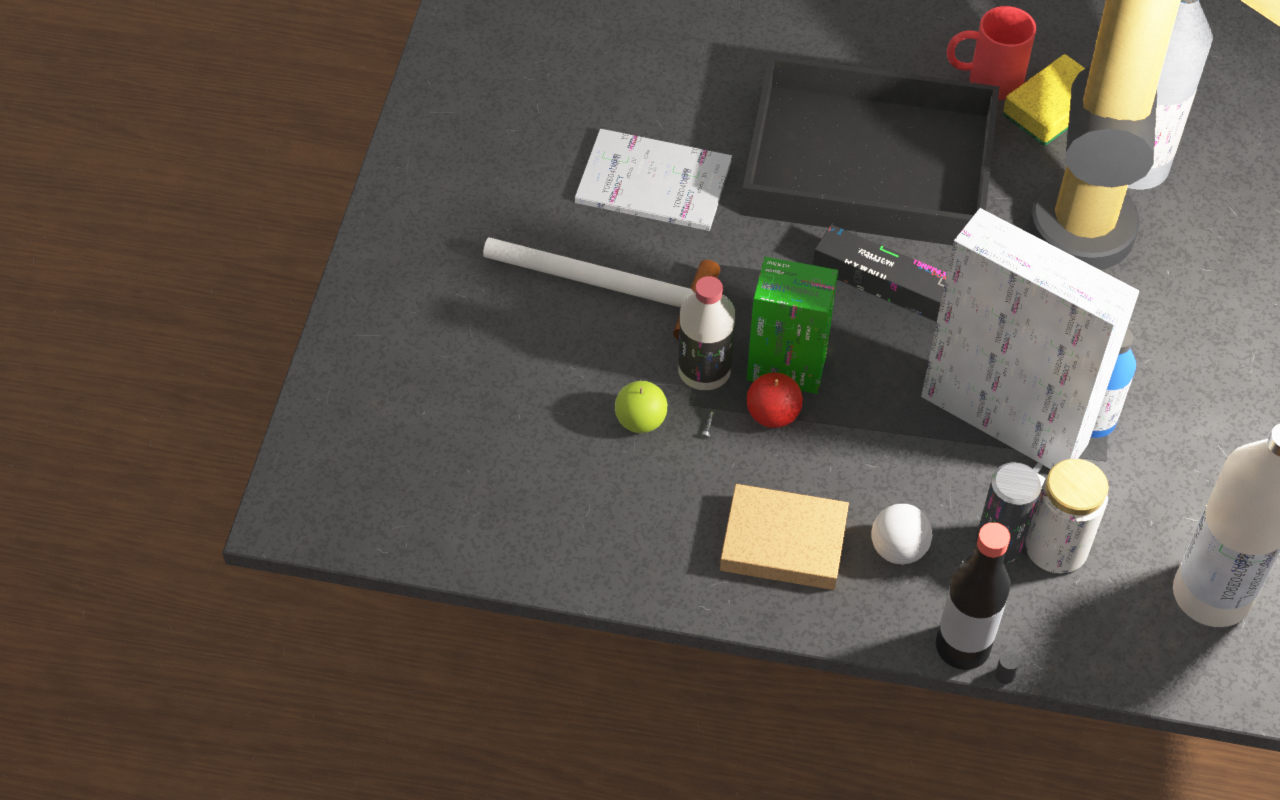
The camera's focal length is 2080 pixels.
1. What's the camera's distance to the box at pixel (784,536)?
2.30 m
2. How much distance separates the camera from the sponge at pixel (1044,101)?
2.67 m
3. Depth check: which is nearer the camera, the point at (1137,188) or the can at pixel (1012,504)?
The can at pixel (1012,504)
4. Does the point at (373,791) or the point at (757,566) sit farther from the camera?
The point at (373,791)
